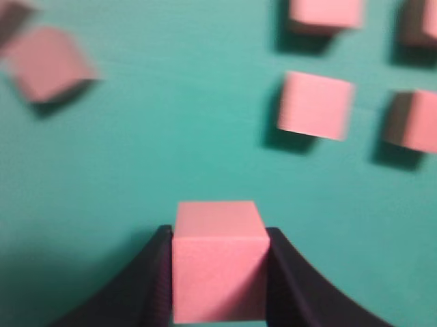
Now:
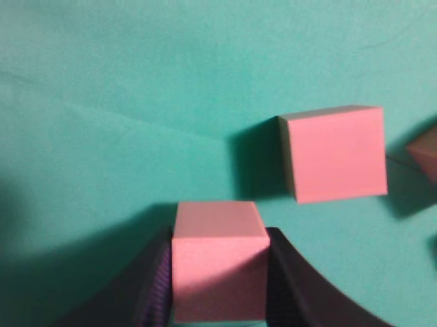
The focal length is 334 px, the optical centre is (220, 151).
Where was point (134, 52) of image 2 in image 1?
out of view
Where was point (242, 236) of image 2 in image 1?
moved
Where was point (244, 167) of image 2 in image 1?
out of view
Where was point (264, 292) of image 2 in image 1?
on the gripper
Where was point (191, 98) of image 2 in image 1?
out of view
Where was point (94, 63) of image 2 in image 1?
out of view
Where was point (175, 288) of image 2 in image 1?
moved
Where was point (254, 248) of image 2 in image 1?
moved
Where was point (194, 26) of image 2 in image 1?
out of view
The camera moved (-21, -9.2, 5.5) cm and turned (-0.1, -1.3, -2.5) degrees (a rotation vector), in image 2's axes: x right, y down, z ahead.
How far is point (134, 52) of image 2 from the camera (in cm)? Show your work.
Match in image 1: out of view, so can't triangulate
Depth ≈ 13.8 cm
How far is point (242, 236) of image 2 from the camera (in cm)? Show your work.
Match in image 1: it moved, so can't triangulate
Depth ≈ 10.2 cm
